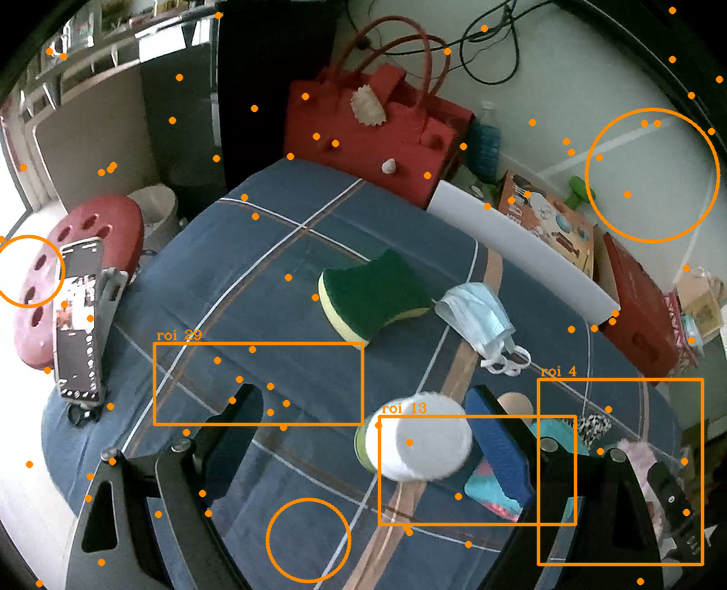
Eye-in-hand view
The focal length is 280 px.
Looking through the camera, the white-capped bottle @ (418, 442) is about 13.4 cm away.
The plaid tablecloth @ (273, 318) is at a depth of 24.8 cm.
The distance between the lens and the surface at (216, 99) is 29.6 cm.
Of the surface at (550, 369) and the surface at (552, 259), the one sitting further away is the surface at (552, 259).
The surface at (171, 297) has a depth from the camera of 23.3 cm.
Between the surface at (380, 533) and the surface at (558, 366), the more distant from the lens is the surface at (558, 366).
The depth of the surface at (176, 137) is 39.6 cm.
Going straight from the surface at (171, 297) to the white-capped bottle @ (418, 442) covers 25.7 cm.
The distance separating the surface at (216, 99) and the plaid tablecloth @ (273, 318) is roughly 37.3 cm.
